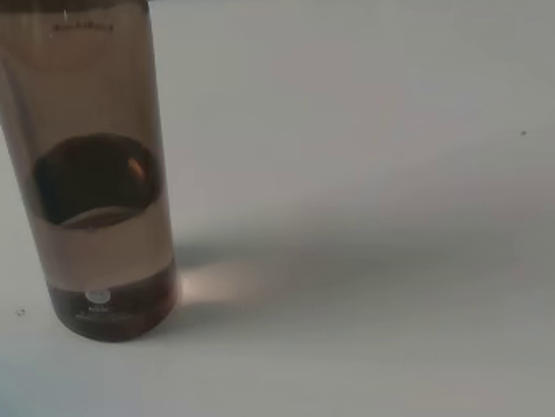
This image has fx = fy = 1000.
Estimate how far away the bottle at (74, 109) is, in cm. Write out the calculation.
Actual span ≈ 5.2 cm
Edge pixels: (1, 118), (157, 99)
Apparent span = √((157 - 1)² + (118 - 99)²) = 157 px
Distance = focal length · actual span / apparent span = 1000 · 5.2 / 157 = 33.1 cm
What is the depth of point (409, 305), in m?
0.412
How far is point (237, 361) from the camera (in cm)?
39.6
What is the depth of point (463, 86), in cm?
51.1
